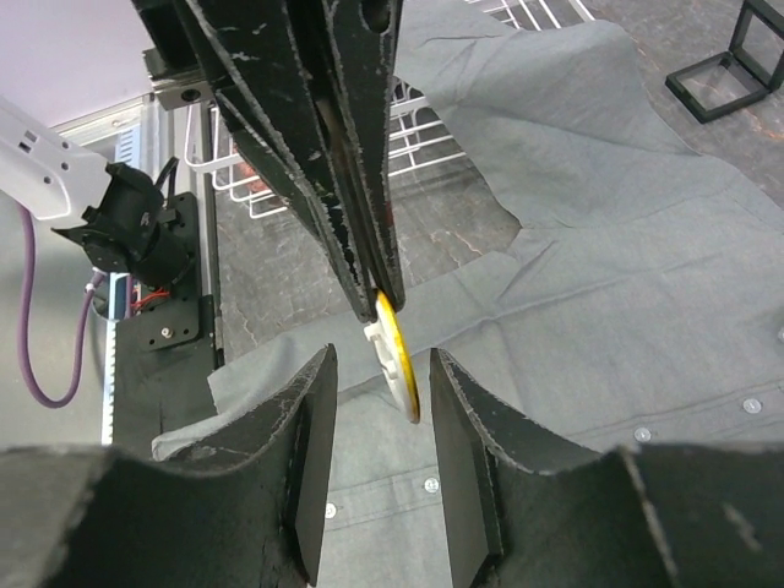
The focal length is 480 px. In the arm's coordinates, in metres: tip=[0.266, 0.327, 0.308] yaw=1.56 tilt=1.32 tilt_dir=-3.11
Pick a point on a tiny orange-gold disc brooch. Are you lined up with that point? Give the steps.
Tiny orange-gold disc brooch: at (395, 355)
Where the gripper would land, going straight down: (383, 361)
Gap right in the image ≈ 0.005 m
Gap up in the image ≈ -0.003 m
Image right, in the arm's axes = (cos(yaw), sin(yaw)) = (cos(1.56), sin(1.56)) = (0.011, 1.000)
Image up, in the arm's axes = (-sin(yaw), cos(yaw)) = (-1.000, 0.011)
Move = gap right × image right + gap up × image up = 0.005 × (0.011, 1.000) + (-0.003) × (-1.000, 0.011) = (0.003, 0.005) m
Target = tip + move = (0.266, 0.327) + (0.003, 0.005) = (0.269, 0.332) m
Distance to move = √(0.003² + 0.005²) = 0.006 m
Lined up (within 0.02 m)? 0.006 < 0.02, so yes
